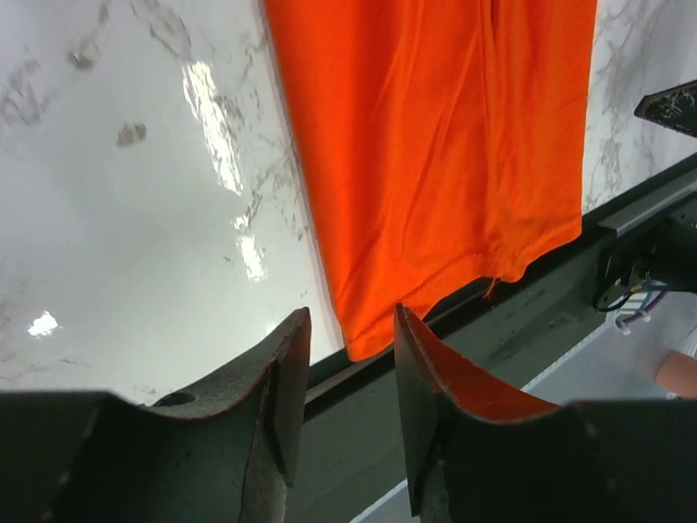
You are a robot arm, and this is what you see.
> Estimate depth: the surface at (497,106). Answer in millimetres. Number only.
237
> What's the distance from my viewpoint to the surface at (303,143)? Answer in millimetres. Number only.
180
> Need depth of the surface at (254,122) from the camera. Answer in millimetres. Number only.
170
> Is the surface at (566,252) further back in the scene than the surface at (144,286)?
Yes.
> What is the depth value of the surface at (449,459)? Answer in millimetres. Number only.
65
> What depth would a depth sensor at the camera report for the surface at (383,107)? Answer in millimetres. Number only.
192
